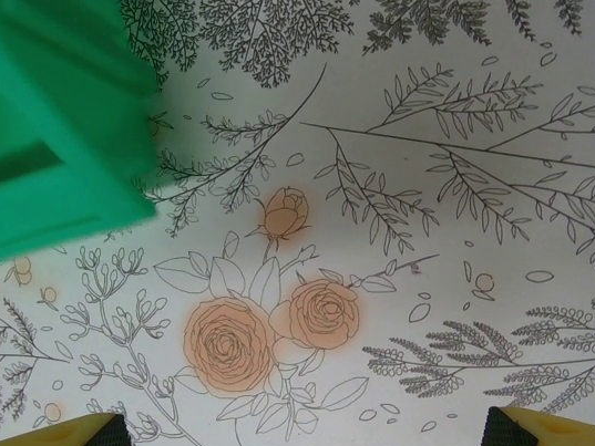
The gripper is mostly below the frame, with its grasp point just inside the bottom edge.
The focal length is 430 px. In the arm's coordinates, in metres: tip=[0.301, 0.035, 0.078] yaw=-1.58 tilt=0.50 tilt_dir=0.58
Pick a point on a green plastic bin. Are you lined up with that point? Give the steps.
Green plastic bin: at (48, 143)
Spot straight below the gripper: (357, 358)
Offset right in the picture ~ -0.073 m
Offset up in the picture ~ 0.069 m
Picture right, in the arm's axes = (cos(yaw), sin(yaw)) = (cos(-1.58), sin(-1.58)) = (-0.009, -1.000)
Picture up, in the arm's axes = (-sin(yaw), cos(yaw)) = (1.000, -0.009)
Move = offset right * picture right + offset up * picture up = -0.073 * (-0.009, -1.000) + 0.069 * (1.000, -0.009) = (0.070, 0.072) m
Goal = tip + move = (0.301, 0.035) + (0.070, 0.072) = (0.371, 0.107) m
Length of the move = sqrt(0.070**2 + 0.072**2) = 0.100 m
Lined up (within 0.02 m)? 0.100 >= 0.02, so no
